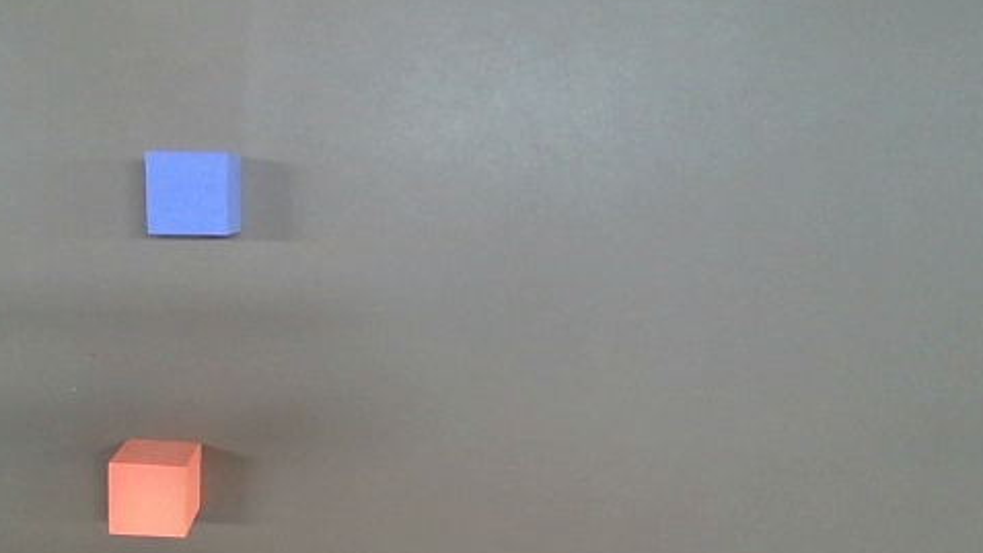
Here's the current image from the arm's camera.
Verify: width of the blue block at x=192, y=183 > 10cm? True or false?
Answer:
false
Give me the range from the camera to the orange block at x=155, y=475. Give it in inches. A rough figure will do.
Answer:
Maybe 25in.
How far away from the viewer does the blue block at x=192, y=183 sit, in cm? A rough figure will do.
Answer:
I'd estimate 57cm.
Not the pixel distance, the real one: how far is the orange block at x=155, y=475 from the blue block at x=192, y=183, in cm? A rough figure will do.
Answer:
It's about 23cm.
